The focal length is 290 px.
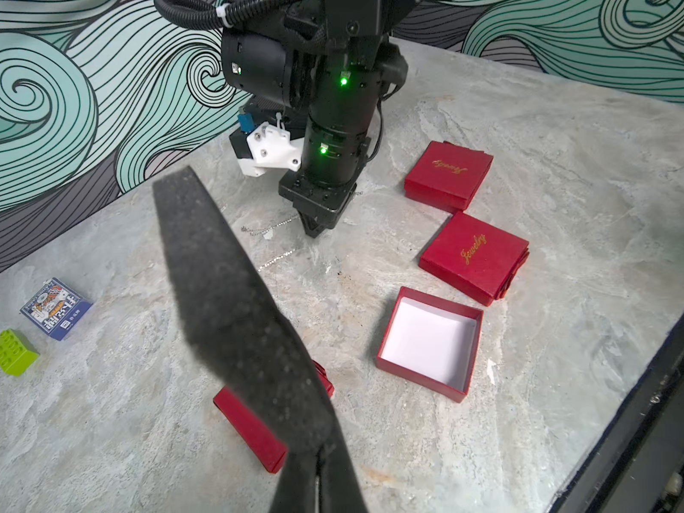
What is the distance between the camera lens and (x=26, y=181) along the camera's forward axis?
17.50 inches

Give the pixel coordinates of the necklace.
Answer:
(265, 230)

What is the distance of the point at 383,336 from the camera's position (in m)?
0.322

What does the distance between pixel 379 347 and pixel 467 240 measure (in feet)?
0.516

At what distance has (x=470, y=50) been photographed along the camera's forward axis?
684mm

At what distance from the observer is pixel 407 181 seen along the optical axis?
1.333 feet

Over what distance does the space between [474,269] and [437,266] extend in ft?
0.125

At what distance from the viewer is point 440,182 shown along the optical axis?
0.392 metres

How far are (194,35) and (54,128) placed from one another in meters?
0.289

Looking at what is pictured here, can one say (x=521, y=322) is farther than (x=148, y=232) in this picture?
No

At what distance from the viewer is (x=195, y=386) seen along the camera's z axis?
0.310 m

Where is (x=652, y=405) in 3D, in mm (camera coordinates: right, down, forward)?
(261, 118, 270)

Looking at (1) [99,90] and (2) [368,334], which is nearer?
(2) [368,334]

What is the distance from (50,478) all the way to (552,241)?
2.011ft

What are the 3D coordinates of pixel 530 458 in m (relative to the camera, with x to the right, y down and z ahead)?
(0.156, 0.158, 0.255)

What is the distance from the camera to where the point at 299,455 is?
0.240 feet

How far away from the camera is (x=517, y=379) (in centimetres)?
28.8
